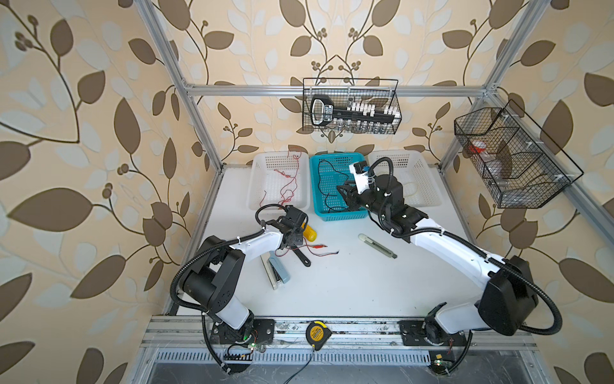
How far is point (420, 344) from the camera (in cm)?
73.2
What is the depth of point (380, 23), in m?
0.77
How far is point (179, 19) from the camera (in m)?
0.77
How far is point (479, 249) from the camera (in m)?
0.47
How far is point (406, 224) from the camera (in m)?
0.57
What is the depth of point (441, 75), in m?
0.90
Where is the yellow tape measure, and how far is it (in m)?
(317, 333), 0.720 m
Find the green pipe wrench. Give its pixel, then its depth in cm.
(307, 262), 89.8 cm
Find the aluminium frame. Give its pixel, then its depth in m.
(597, 218), 0.550 m
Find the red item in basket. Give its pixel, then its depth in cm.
(478, 150), 82.2 cm
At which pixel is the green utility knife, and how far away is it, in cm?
(362, 236), 96.4 cm
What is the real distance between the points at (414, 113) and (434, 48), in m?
0.26
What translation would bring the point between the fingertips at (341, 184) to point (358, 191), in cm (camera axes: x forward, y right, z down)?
-9.5, 4.0, 2.3
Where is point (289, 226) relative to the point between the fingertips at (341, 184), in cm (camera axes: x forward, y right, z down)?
-5.1, -16.4, 13.2
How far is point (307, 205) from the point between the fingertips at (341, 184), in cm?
22.1
